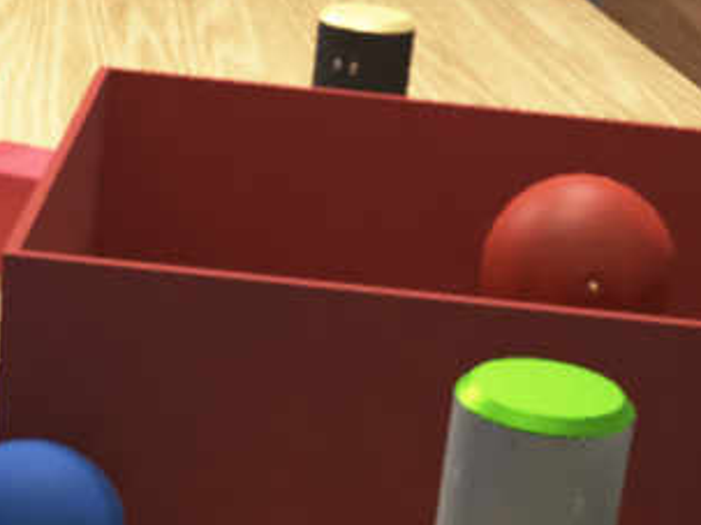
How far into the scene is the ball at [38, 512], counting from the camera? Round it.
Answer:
0.67 meters
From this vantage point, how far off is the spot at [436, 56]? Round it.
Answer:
1.68 meters
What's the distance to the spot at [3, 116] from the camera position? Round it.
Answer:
1.36 meters
